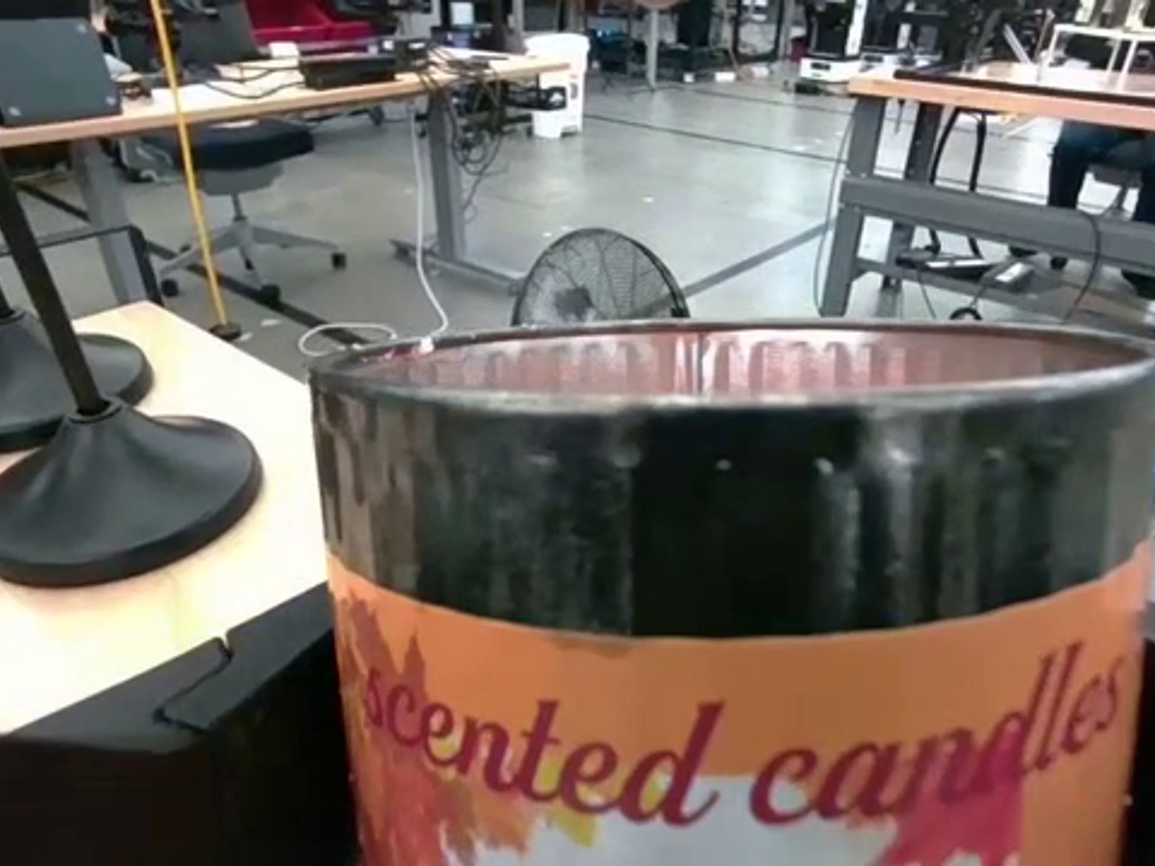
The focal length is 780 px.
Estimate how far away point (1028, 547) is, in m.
0.05
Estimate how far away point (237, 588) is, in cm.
18.7
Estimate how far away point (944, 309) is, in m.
2.76
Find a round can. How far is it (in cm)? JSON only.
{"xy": [739, 554], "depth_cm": 5.1}
